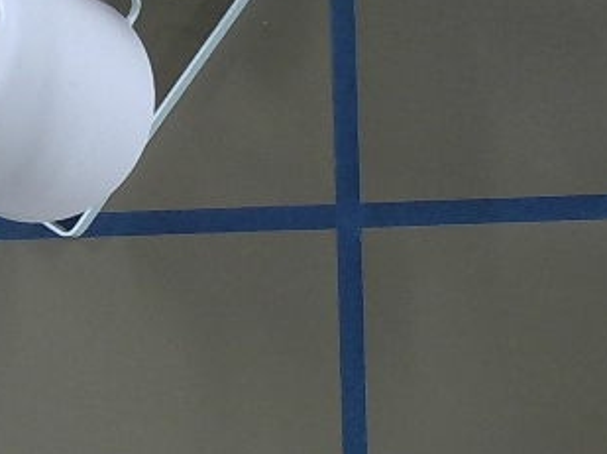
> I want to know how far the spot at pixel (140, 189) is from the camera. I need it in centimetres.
Estimated at 37.1 centimetres.
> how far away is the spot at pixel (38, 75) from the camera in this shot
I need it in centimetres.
Approximately 22.3 centimetres.
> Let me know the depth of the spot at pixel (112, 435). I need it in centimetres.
36.6 centimetres.
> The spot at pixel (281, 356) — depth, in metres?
About 0.368 metres.
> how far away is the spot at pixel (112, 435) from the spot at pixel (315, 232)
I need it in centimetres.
approx 11.7 centimetres
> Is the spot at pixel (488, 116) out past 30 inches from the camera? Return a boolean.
False
